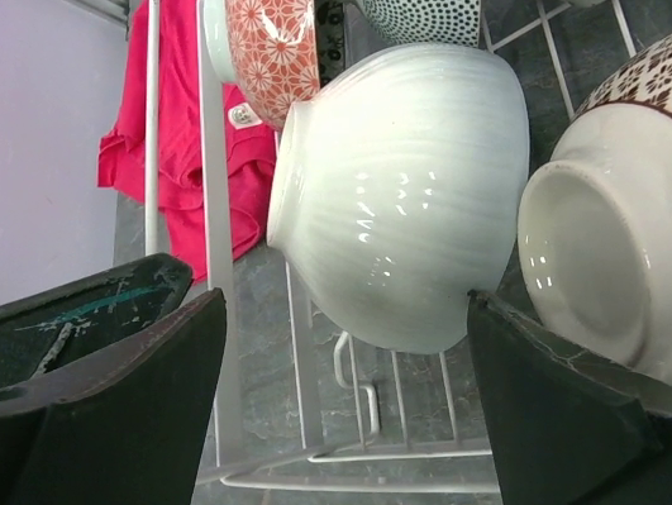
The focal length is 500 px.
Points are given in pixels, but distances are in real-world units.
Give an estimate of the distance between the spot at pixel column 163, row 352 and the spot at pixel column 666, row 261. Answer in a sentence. The segment joining the spot at pixel column 163, row 352 and the spot at pixel column 666, row 261 has a length of 10.0 centimetres.
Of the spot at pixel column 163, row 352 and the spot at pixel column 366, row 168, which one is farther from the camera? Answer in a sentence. Between the spot at pixel column 366, row 168 and the spot at pixel column 163, row 352, the object deeper in the scene is the spot at pixel column 366, row 168.
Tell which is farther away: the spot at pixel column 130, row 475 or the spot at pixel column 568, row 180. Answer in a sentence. For the spot at pixel column 130, row 475 versus the spot at pixel column 568, row 180, the deeper object is the spot at pixel column 568, row 180.
